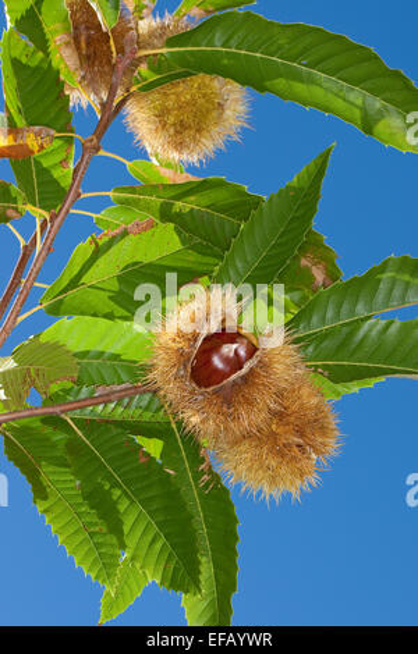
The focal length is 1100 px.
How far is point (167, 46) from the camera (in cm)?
51.6
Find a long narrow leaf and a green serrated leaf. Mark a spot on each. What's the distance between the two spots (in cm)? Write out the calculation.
Long narrow leaf: pixel (275, 230), depth ≈ 48.4 cm
Green serrated leaf: pixel (206, 526), depth ≈ 53.9 cm
Offset in the image plane ≈ 14.4 cm
Depth offset = 53.9 − 48.4 = 5.5 cm
Distance = √(offset in the image plane² + depth offset²) = √(14.4² + 5.5²) = 15.4 cm
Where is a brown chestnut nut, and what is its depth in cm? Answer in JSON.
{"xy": [220, 358], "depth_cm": 45.4}
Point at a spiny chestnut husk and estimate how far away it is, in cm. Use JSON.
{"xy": [243, 400], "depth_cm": 45.4}
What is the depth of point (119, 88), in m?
0.527
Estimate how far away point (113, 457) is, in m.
0.531
